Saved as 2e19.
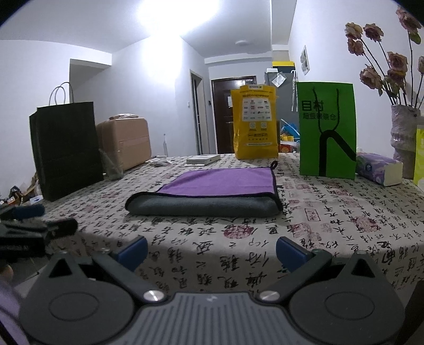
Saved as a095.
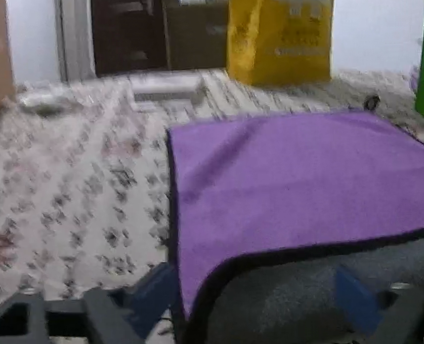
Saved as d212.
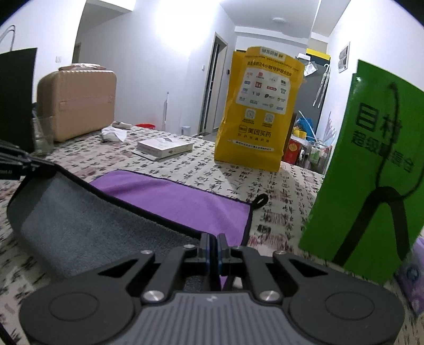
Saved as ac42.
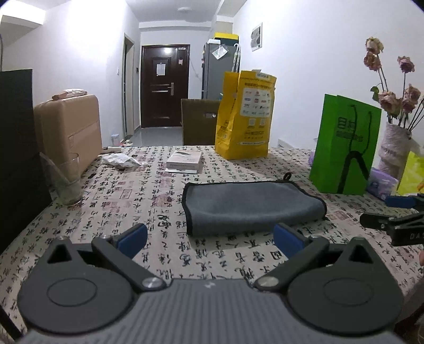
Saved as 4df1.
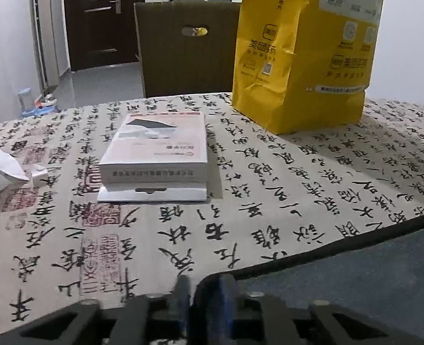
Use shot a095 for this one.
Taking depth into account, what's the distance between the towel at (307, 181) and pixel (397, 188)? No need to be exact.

That's roughly 0.08m.

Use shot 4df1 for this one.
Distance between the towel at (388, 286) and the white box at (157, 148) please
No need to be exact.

They're about 0.22m apart.

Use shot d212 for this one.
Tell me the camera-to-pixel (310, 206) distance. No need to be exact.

Close to 0.38m.

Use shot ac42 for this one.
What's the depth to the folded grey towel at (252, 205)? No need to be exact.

Close to 0.39m.

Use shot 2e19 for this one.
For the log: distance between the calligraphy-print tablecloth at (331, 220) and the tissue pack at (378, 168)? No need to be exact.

Roughly 0.29m in a straight line.

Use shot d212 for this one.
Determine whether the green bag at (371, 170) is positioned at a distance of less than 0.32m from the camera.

yes

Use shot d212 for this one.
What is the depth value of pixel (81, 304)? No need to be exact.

Roughly 0.04m from the viewpoint.

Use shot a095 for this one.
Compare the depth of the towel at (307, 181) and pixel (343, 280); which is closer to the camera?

Should be pixel (343, 280).

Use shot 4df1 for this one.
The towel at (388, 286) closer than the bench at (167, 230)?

yes

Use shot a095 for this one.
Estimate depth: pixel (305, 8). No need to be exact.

That's 0.58m.

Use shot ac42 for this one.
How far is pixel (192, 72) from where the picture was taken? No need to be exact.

Roughly 4.16m from the viewpoint.

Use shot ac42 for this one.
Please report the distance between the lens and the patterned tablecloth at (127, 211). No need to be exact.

The camera is 0.38m from the patterned tablecloth at (127, 211).

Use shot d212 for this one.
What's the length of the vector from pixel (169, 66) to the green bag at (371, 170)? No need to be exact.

Around 3.02m, point to point.

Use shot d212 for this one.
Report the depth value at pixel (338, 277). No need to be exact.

Roughly 0.06m from the viewpoint.

